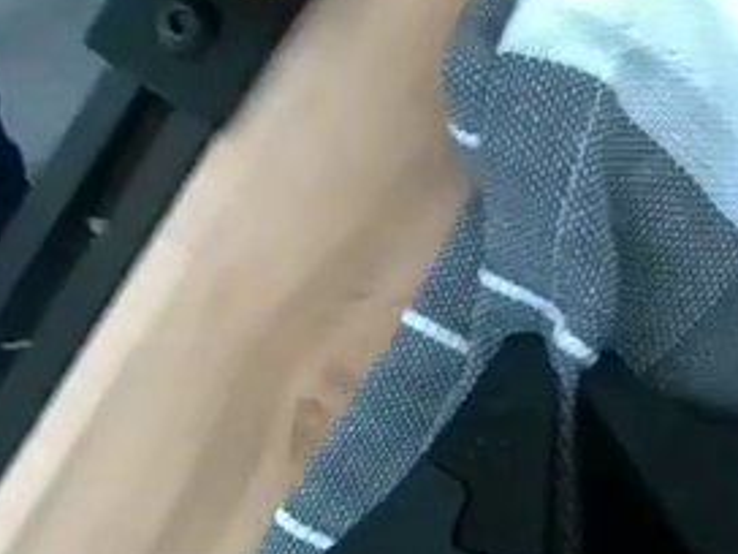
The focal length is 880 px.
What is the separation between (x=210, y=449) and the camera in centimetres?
11.9

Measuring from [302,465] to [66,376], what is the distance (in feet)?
0.116

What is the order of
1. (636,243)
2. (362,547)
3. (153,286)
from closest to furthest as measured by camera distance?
(362,547) < (636,243) < (153,286)

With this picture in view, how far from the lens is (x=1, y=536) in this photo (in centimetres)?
12.8

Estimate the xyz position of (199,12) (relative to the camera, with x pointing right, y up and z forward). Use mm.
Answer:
(-21, 33, 112)

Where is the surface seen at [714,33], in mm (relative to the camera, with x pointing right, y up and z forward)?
(39, 27, 94)

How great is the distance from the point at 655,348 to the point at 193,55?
68mm

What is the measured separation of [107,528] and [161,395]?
19 mm

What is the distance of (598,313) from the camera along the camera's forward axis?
0.097 m

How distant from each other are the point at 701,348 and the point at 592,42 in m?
0.037

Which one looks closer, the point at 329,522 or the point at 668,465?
the point at 668,465

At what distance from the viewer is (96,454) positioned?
124mm

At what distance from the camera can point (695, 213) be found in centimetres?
9.6

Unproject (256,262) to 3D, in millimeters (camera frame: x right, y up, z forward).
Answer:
(-14, 2, 117)

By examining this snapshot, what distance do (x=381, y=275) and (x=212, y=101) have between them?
3.1cm

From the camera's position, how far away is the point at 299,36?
115mm

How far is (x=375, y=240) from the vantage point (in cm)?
11.2

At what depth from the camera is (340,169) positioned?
0.372 feet

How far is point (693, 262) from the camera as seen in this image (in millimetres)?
97

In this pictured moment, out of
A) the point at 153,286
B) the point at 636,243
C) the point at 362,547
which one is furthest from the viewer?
the point at 153,286

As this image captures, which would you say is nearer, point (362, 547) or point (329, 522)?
point (362, 547)

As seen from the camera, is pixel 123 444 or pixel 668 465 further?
pixel 123 444

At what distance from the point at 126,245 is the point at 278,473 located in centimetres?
3.6
